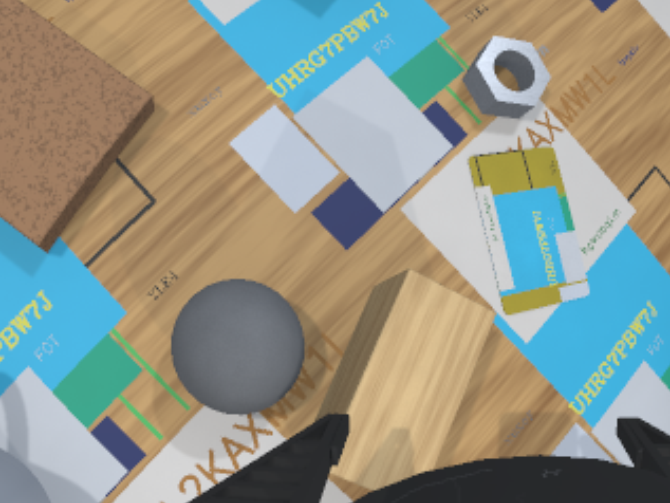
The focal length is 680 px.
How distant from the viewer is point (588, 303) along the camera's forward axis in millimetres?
352

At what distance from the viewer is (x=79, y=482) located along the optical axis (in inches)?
11.28

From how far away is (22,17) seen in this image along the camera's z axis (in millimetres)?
297

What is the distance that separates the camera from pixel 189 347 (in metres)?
0.261

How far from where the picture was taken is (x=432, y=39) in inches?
14.20

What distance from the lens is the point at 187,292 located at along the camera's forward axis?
0.312 metres

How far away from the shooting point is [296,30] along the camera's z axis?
346 mm
